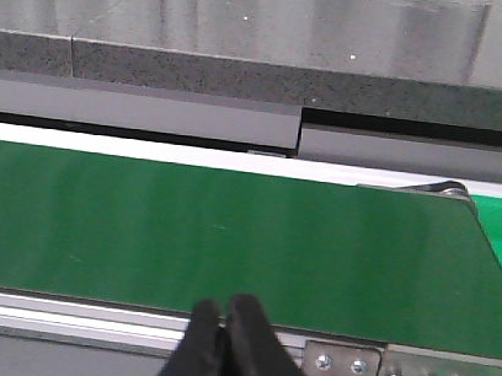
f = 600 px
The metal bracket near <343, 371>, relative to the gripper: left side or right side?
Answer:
Right.
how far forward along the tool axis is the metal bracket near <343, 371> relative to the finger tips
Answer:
13.1 cm.
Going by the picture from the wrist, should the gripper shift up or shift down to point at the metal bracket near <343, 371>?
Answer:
Down.
